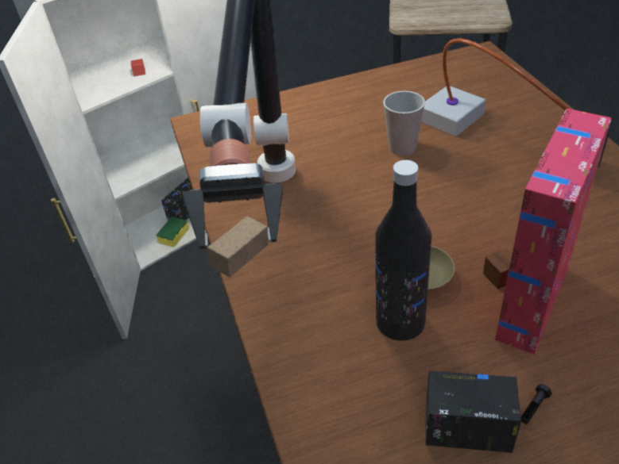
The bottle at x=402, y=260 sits 84.9 cm from the camera.
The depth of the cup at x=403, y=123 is 123.8 cm.
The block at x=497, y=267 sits 100.8 cm from the camera.
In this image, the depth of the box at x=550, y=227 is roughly 77.2 cm.
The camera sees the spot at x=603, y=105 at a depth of 267.1 cm.
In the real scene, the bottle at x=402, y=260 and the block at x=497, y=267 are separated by 23.6 cm, point to point.
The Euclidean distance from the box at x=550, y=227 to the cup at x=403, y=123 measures 52.1 cm.
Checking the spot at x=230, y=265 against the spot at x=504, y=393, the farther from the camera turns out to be the spot at x=504, y=393.
